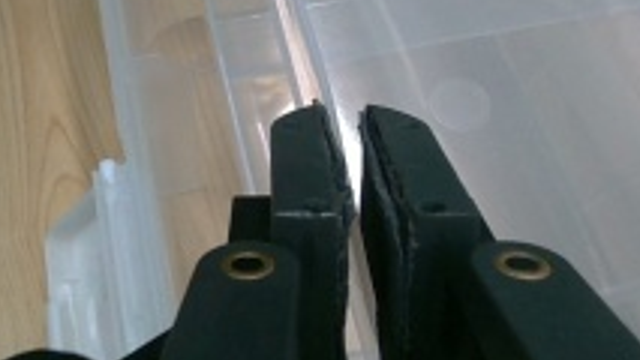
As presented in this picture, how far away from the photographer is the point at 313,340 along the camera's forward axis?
0.264 ft

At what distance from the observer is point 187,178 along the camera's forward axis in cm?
29.9

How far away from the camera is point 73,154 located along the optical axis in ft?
0.935

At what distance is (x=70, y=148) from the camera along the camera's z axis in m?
0.287

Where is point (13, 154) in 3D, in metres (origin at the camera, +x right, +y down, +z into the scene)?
(-0.136, -0.011, 0.282)

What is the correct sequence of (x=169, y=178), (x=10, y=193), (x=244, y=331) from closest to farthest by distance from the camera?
1. (x=244, y=331)
2. (x=10, y=193)
3. (x=169, y=178)

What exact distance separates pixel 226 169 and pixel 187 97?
0.041 meters

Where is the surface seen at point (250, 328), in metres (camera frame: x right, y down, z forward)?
(-0.007, 0.014, 0.063)

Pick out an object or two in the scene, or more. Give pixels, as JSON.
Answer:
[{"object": "box", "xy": [428, 28]}]

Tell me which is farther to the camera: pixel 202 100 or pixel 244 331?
pixel 202 100

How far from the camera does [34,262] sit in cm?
26.3

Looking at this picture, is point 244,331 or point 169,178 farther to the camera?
point 169,178

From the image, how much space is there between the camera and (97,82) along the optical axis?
30.3cm

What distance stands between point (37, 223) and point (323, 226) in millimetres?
225

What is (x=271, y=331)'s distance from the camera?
6.3 cm

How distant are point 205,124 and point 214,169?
23 mm

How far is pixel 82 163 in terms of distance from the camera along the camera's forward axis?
0.283m
